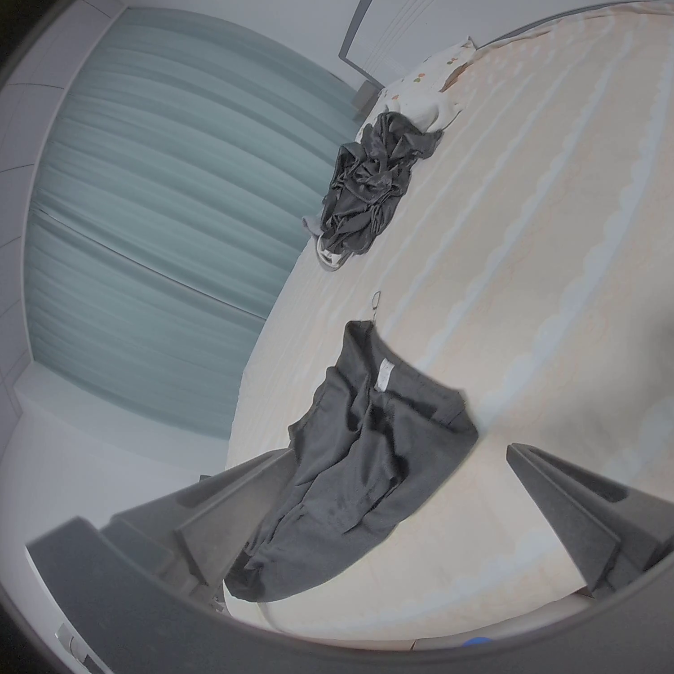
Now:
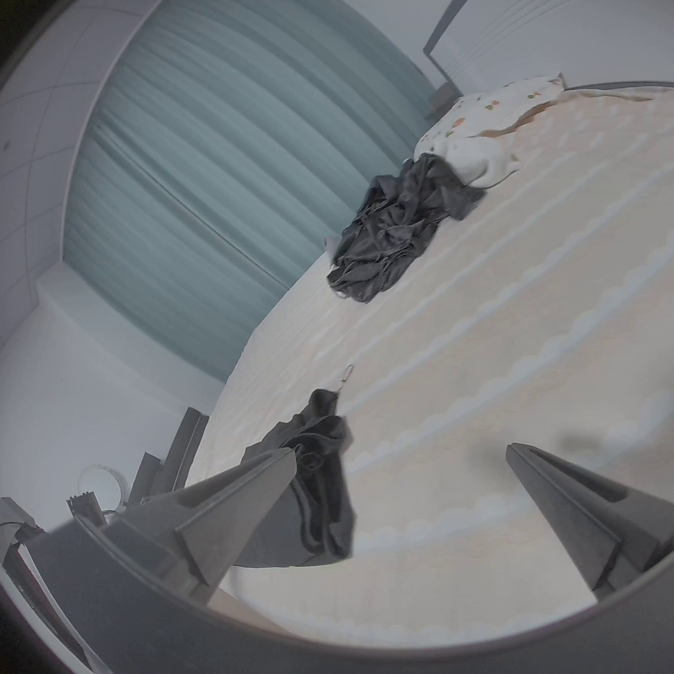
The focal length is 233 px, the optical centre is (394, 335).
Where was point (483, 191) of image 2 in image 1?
[440, 131]
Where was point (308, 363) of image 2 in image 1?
[323, 332]
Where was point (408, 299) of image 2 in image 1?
[412, 217]
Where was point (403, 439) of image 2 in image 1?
[475, 286]
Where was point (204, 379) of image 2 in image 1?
[208, 441]
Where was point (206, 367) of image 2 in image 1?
[207, 429]
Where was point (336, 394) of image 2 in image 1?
[371, 322]
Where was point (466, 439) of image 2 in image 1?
[538, 239]
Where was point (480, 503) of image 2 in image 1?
[590, 261]
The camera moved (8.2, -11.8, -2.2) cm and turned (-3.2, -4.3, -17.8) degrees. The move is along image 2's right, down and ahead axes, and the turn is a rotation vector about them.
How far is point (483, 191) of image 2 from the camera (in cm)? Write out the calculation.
Match in image 1: (440, 131)
Lens distortion: too large to triangulate
Depth: about 34.8 cm
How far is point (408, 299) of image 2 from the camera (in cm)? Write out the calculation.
Match in image 1: (412, 217)
Lens distortion: too large to triangulate
Depth: about 32.3 cm
